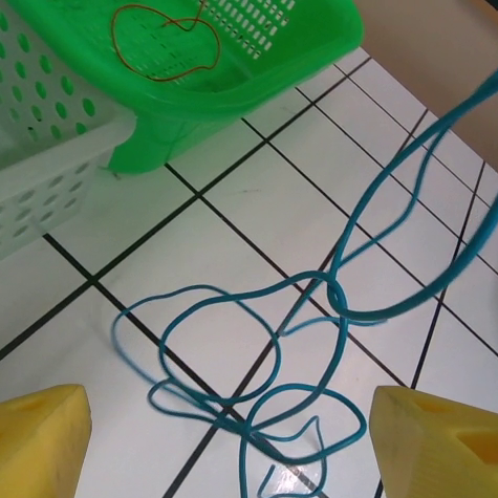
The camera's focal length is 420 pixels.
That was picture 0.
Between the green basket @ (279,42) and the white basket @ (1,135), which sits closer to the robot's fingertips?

white basket

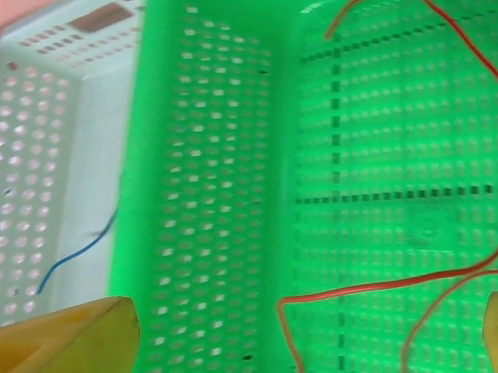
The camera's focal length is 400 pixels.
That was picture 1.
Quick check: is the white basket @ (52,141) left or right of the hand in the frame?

left

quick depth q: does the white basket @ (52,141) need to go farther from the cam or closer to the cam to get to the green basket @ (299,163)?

closer

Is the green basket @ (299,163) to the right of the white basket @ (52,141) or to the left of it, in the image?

right

